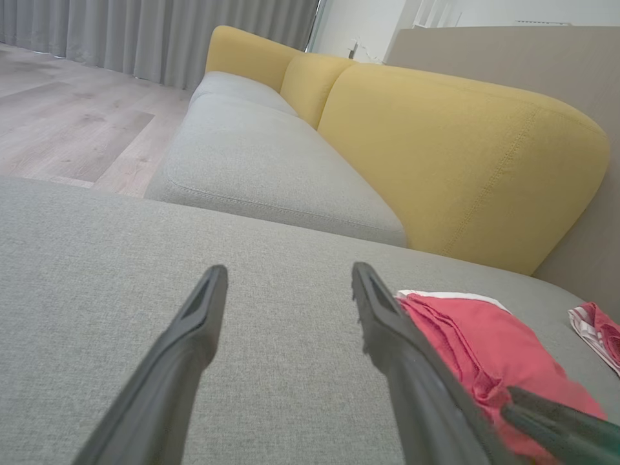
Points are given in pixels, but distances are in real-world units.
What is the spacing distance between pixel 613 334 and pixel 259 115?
1082mm

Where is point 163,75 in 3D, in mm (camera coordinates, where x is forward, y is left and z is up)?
(3209, 1515, 1628)

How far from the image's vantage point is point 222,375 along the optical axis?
0.674ft

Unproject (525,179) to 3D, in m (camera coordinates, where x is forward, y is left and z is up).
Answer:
(0.635, -0.415, 0.103)

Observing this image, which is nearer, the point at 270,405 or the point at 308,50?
the point at 270,405

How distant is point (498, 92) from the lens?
69.9 cm

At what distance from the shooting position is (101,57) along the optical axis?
2967 millimetres

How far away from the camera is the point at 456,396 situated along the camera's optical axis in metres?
0.063

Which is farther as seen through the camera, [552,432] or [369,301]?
[552,432]

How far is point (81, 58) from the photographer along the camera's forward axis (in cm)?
292.0

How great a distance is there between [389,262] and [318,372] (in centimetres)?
24.3

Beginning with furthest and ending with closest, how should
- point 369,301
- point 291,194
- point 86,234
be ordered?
point 291,194 → point 86,234 → point 369,301

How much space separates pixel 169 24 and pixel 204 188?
334.3 cm

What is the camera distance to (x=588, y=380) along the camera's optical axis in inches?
13.62

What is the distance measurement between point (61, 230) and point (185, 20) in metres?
3.578

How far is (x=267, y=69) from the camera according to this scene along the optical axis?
2596mm

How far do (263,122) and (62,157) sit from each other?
0.838 metres

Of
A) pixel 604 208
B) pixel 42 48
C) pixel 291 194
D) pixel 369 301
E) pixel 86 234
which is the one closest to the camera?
pixel 369 301

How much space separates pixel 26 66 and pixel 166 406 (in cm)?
331.8

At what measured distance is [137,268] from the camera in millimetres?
266

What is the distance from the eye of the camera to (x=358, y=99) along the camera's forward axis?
1.234 metres

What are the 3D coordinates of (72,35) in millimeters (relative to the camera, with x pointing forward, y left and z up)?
(2820, 2251, 1876)

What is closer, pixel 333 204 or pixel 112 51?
pixel 333 204
